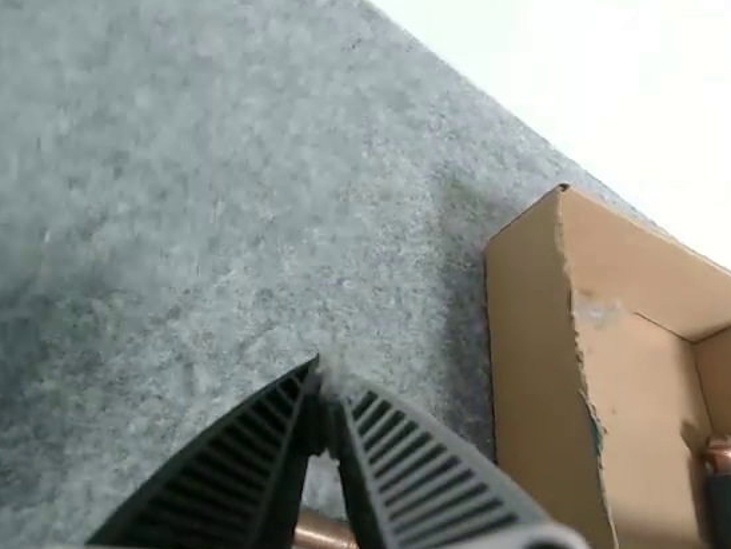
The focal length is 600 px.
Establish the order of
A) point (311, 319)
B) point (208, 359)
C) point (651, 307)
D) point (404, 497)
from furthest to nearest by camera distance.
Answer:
1. point (651, 307)
2. point (311, 319)
3. point (208, 359)
4. point (404, 497)

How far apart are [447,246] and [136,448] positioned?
0.17 meters

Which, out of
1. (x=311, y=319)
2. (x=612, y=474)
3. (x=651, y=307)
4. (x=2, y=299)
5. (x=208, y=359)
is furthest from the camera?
(x=651, y=307)

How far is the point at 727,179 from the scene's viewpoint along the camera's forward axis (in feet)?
1.21

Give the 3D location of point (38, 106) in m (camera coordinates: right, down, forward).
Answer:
(-0.110, -0.056, 0.202)

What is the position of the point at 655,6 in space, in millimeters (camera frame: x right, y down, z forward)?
(149, -138, 313)

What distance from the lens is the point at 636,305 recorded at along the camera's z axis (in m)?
0.32

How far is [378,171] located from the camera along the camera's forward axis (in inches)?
11.09

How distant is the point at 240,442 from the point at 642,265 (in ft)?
0.82

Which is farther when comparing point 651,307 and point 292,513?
point 651,307

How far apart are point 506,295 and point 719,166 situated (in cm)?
19.6

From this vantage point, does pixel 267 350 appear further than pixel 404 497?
Yes

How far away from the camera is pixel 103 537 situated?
78mm

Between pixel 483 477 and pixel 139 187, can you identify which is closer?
pixel 483 477

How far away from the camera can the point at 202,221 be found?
0.21 meters

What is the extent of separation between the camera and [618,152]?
377 millimetres

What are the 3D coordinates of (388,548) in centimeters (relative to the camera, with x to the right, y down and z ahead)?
(0.3, 3.7, 8.0)

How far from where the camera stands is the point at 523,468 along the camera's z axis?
0.720 feet

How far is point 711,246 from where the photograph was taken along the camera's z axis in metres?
0.41

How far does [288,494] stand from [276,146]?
178 mm

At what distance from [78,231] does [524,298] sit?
6.73 inches

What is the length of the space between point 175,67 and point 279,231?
81 millimetres

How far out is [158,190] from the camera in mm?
212
